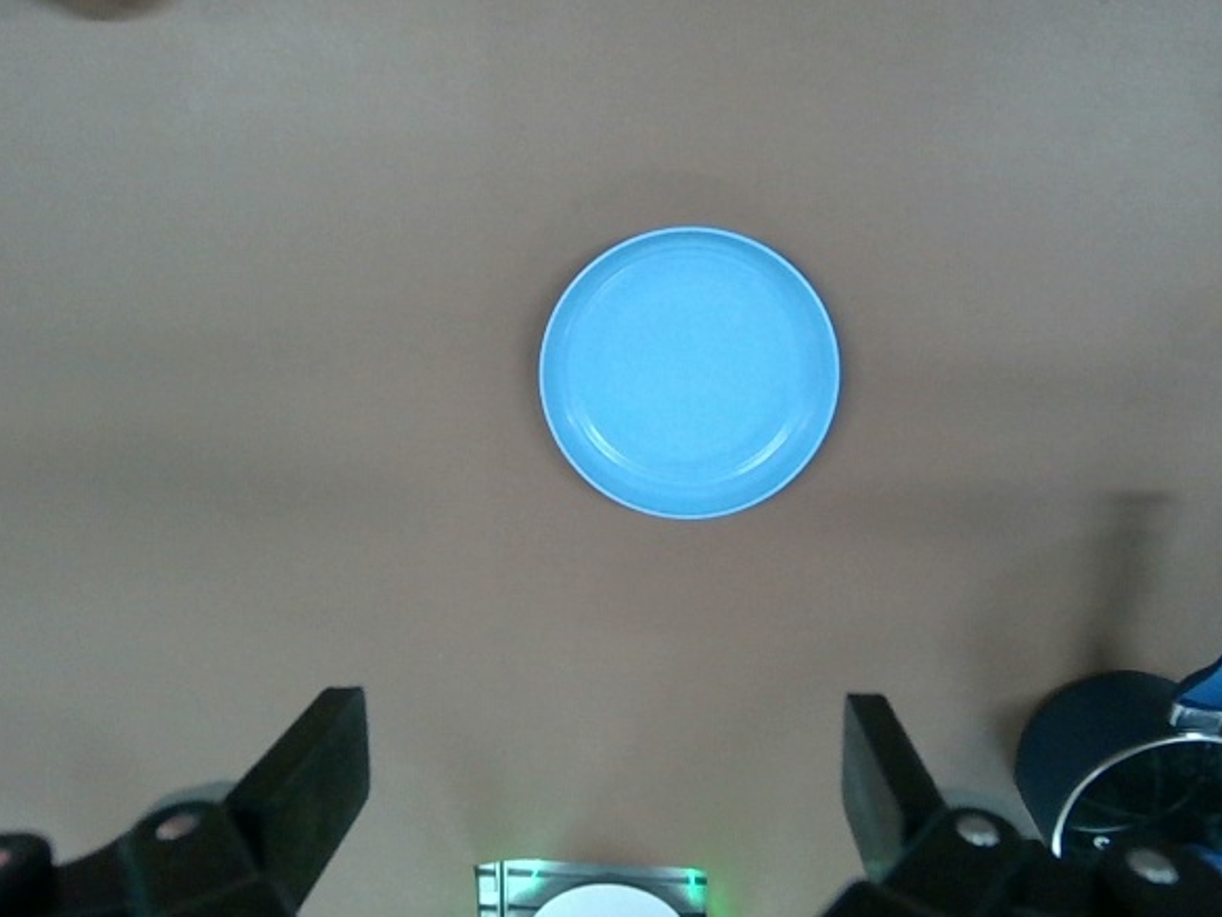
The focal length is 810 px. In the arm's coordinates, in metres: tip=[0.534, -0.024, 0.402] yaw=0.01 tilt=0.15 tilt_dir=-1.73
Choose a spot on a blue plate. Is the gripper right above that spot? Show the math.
Blue plate: pixel (691, 373)
Going straight down, the gripper lands at: (657, 354)
Offset right in the picture ≈ 0.023 m
Offset up in the picture ≈ -0.014 m
Picture right, in the arm's axes = (cos(yaw), sin(yaw)) = (cos(0.01), sin(0.01)) = (1.000, 0.010)
Picture up, in the arm's axes = (-sin(yaw), cos(yaw)) = (-0.010, 1.000)
Move = offset right · picture right + offset up · picture up = 0.023 · (1.000, 0.010) + (-0.014) · (-0.010, 1.000) = (0.023, -0.014) m
Goal = tip + move = (0.534, -0.024) + (0.023, -0.014) = (0.557, -0.038) m
Length of the move = √(0.023² + (-0.014)²) = 0.027 m
Lined up (within 0.02 m)? 0.027 ≥ 0.02, so no
